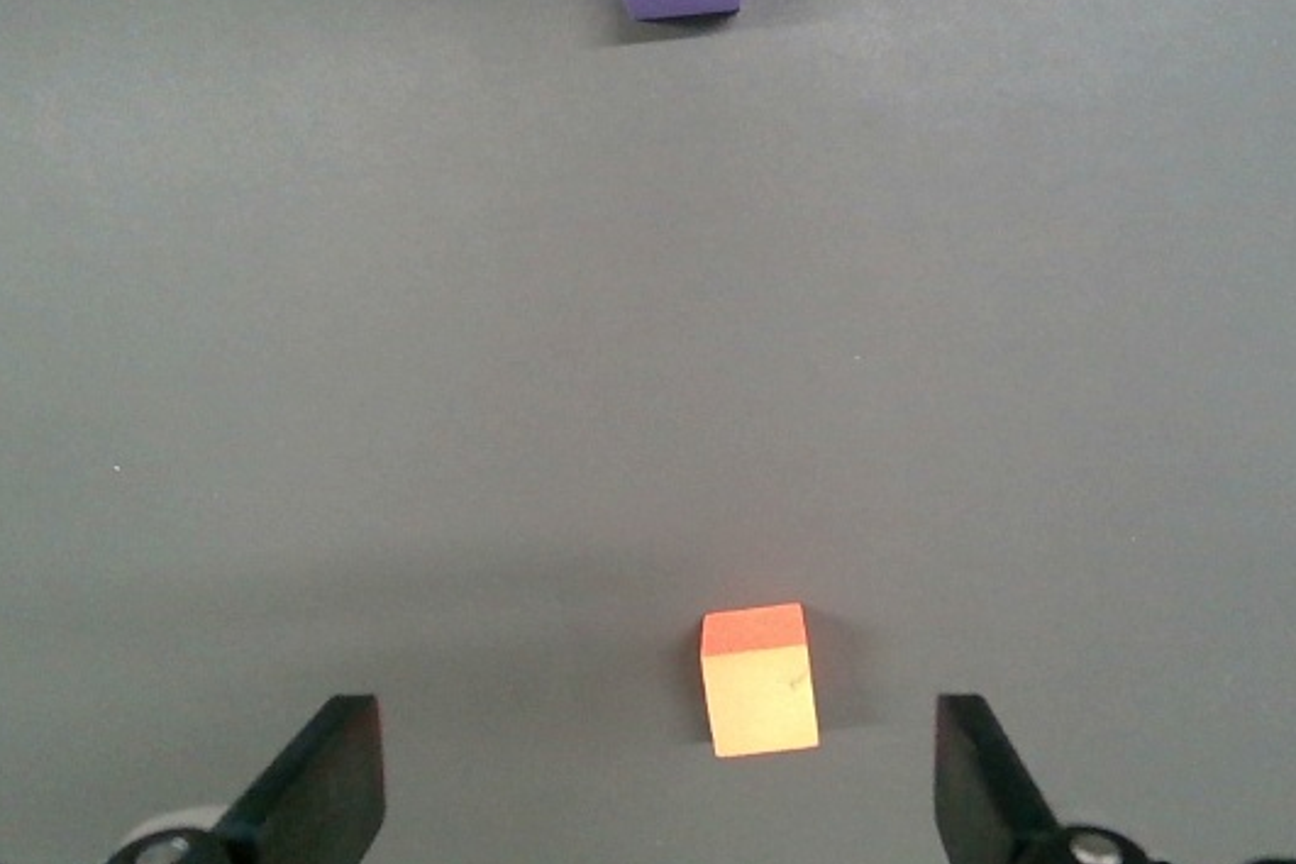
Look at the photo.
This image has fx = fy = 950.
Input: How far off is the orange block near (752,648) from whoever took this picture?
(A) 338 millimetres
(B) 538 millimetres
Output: (B)
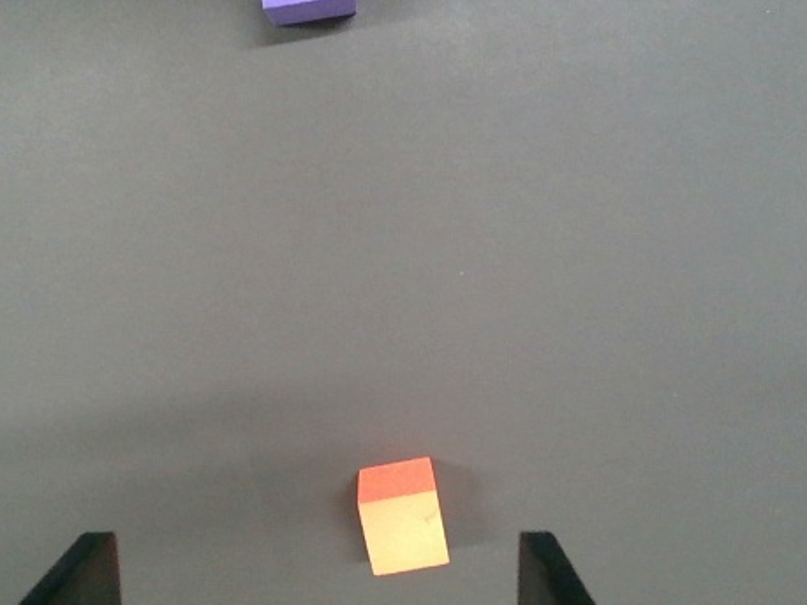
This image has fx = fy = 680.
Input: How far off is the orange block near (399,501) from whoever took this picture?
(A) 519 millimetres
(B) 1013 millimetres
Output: (A)
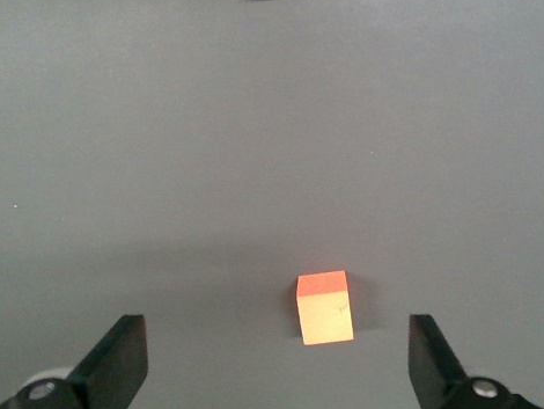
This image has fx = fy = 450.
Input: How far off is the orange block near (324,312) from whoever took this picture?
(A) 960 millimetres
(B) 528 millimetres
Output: (B)
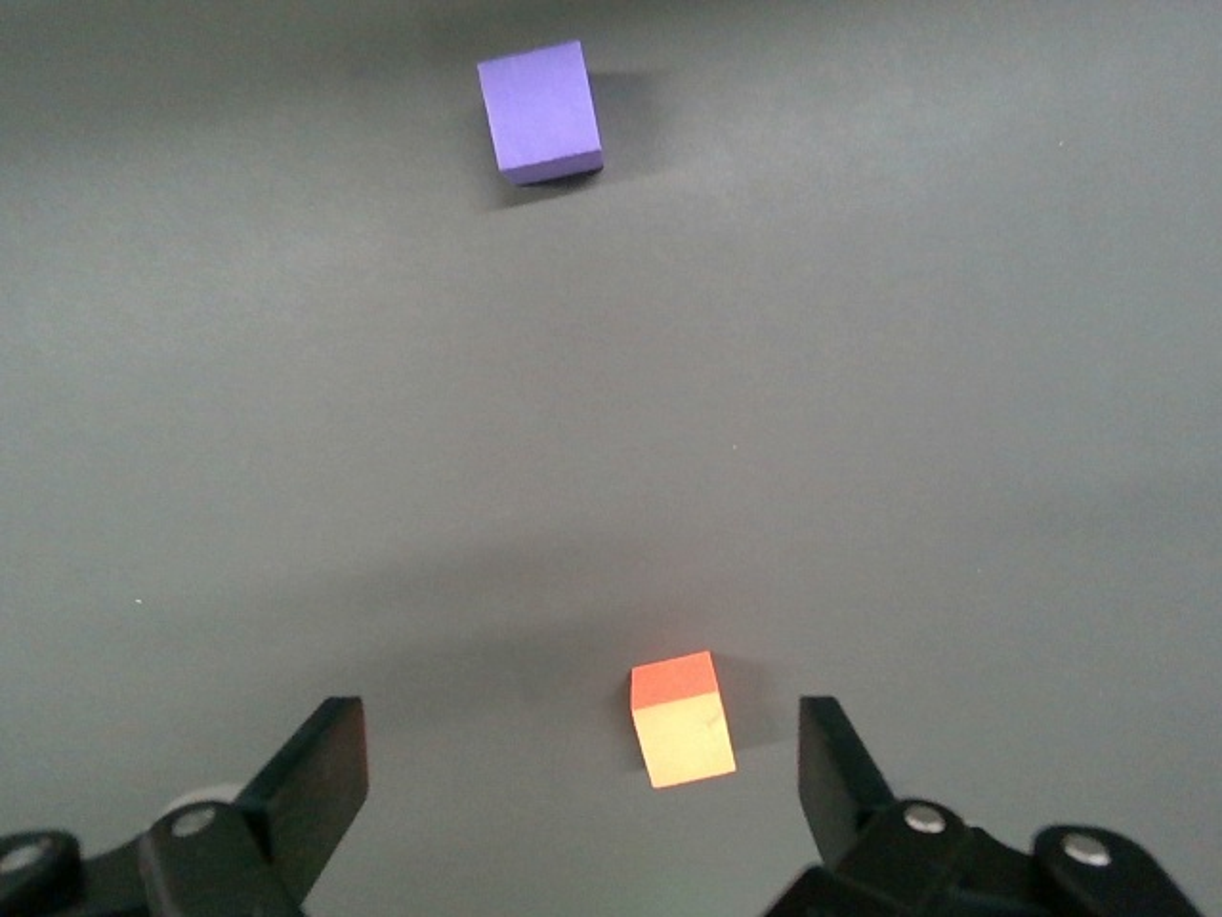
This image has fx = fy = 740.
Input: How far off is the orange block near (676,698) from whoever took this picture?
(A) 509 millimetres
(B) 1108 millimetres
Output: (A)
